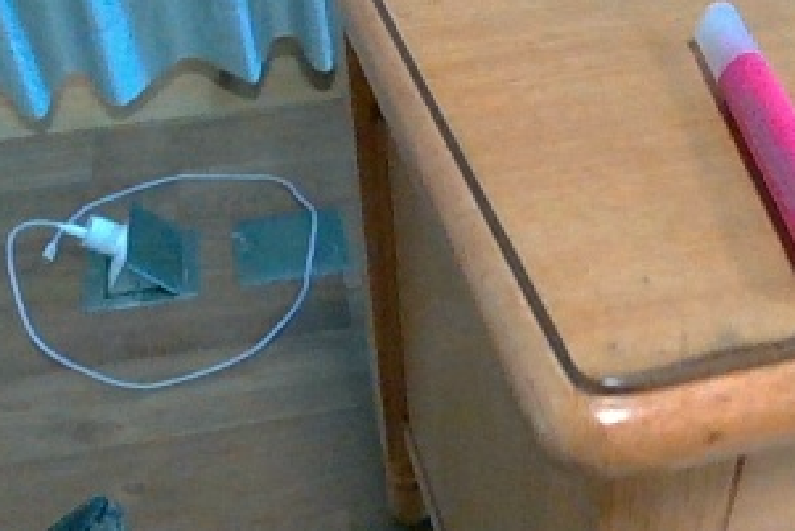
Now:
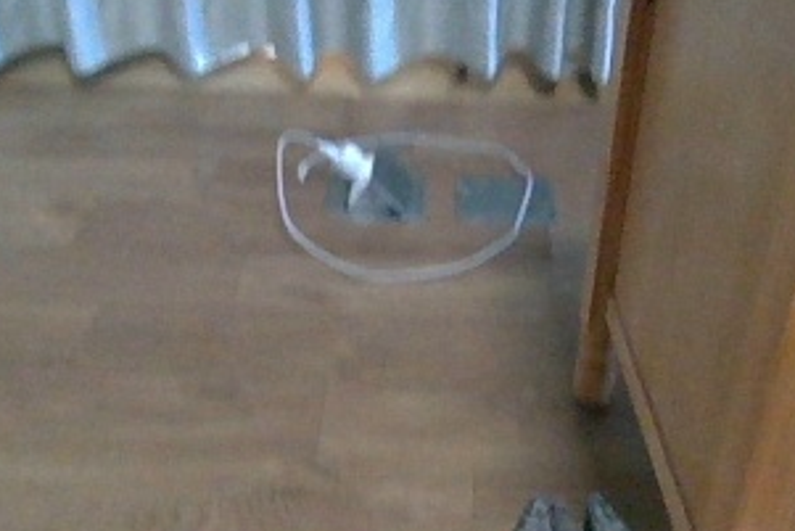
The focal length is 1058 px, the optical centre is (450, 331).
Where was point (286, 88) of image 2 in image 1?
[22, 130]
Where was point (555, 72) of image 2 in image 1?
[328, 62]
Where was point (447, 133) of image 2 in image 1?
[214, 163]
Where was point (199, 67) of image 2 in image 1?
out of view
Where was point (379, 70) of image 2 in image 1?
[125, 92]
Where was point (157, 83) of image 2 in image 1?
out of view
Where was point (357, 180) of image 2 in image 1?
[114, 257]
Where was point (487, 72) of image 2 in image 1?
[250, 75]
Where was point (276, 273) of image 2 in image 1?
[31, 402]
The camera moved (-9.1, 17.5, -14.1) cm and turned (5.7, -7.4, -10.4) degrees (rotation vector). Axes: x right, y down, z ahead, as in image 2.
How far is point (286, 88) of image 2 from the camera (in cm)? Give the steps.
Match in image 1: (22, 130)
Lens distortion: small
Without the rotation = (22, 130) rotated by (-5.7, 7.4, 10.4) degrees = (210, 185)
Shift in y = 185 − 88 = 97 px
Pixels from centre = 185 − 331 = -146 px
Depth = (focal length × move down − pixels from centre × move ahead) / shift = (1058 × 17.5 − (-146) × (-14.1)) / 97 = (18515 − 2058.6) / 97 = 16456.4 / 97 = 169.7 cm
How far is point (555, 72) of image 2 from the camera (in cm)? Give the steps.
Match in image 1: (328, 62)
Lens distortion: small
Without the rotation = (328, 62) rotated by (-5.7, 7.4, 10.4) degrees = (505, 167)
Shift in y = 167 − 72 = 95 px
Pixels from centre = 167 − 331 = -164 px
Depth = (focal length × move down − pixels from centre × move ahead) / shift = (1058 × 17.5 − (-164) × (-14.1)) / 95 = (18515 − 2312.4) / 95 = 16202.6 / 95 = 170.6 cm
